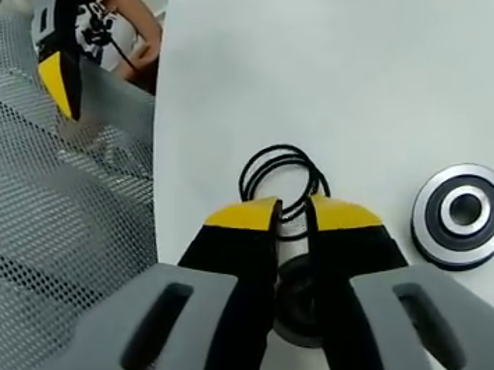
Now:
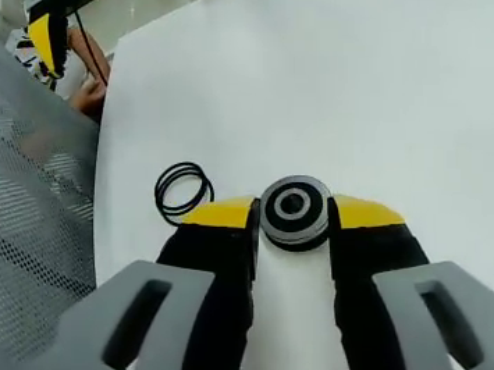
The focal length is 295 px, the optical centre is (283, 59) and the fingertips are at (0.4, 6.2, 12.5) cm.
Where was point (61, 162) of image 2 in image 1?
[114, 134]
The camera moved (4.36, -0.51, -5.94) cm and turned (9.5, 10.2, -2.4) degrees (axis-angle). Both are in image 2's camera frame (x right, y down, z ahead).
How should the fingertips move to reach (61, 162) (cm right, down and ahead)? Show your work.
In image 1: (114, 134)
Lens distortion: too large to triangulate
Estimated depth ~ 21.3 cm
Right of the camera ~ -21.5 cm
Down from the camera ~ 10.0 cm
From the fingertips = (right, down, depth) - fingertips = (-21.5, 10.0, 21.3) - (0.4, 6.2, 12.5) = (-21.9, 3.8, 8.8) cm
Between the fingers? no
